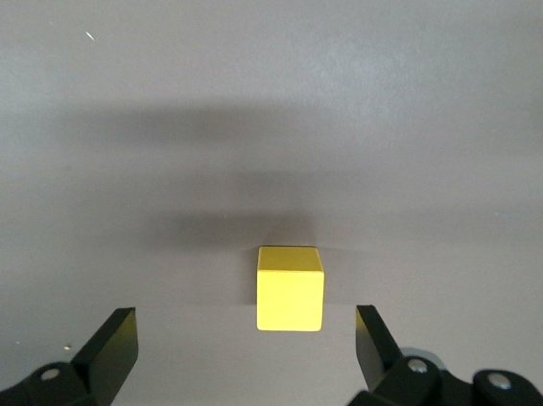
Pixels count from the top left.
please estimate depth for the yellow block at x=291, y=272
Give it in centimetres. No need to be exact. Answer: 27 centimetres.
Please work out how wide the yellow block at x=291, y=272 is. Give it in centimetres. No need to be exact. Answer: 5 centimetres.
